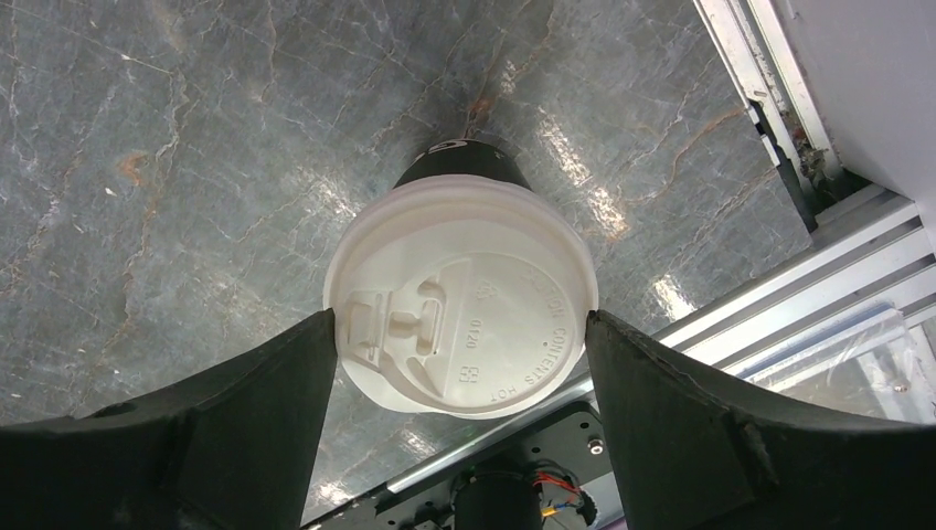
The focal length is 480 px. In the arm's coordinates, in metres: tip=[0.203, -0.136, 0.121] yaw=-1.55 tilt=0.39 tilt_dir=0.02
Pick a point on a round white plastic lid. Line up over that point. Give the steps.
Round white plastic lid: at (463, 284)
Going straight down, the gripper lands at: (460, 320)
Offset right in the image ≈ 0.000 m
Offset up in the image ≈ 0.015 m
Image right, in the arm's axes = (cos(yaw), sin(yaw)) = (cos(-1.55), sin(-1.55)) = (0.021, -1.000)
Image up, in the arm's axes = (-sin(yaw), cos(yaw)) = (1.000, 0.021)
Move = offset right * image right + offset up * image up = 0.000 * (0.021, -1.000) + 0.015 * (1.000, 0.021) = (0.015, 0.000) m
Goal = tip + move = (0.203, -0.136) + (0.015, 0.000) = (0.218, -0.136) m
Distance to move = sqrt(0.015^2 + 0.000^2) = 0.015 m
Already lined up (within 0.02 m)? 0.015 < 0.02, so yes
